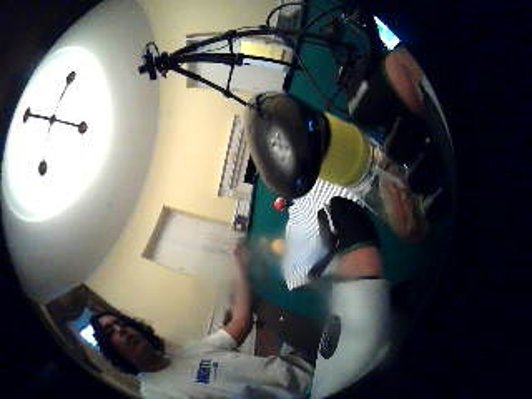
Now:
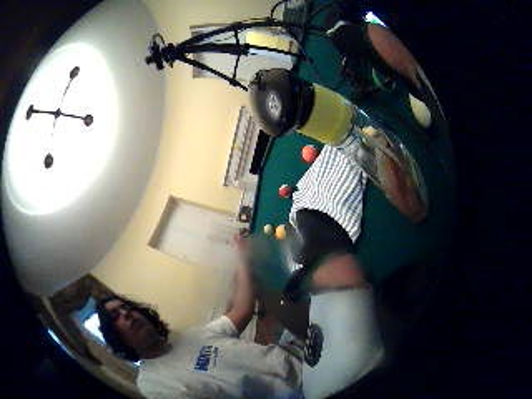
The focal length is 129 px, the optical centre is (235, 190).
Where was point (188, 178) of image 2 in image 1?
[182, 188]
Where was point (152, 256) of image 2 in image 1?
[146, 268]
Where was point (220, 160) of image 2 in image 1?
[214, 171]
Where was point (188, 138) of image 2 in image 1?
[182, 148]
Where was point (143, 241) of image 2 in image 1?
[137, 253]
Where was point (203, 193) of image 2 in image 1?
[197, 203]
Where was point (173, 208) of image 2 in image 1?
[167, 218]
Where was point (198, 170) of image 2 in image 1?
[192, 180]
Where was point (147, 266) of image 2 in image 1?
[141, 278]
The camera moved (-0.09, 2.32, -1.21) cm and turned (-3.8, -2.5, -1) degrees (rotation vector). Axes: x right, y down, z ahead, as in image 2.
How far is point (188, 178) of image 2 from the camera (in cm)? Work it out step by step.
Match in image 1: (182, 188)
Lens distortion: small
Corrected for the turn = (182, 188) rotated by (3.8, 2.5, 1) degrees = (188, 179)
Parallax in y = 179 - 178 = 1 px, too small to triangulate
Depth by eye ≈ 335.0 cm
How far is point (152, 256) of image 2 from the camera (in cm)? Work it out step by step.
Match in image 1: (146, 268)
Lens distortion: too large to triangulate
Depth by eye ≈ 244.5 cm
